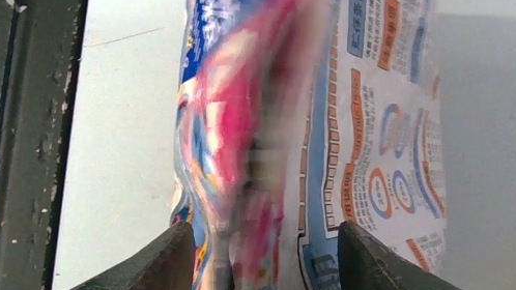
The camera is separated from the bag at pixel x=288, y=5 by 0.12 meters.
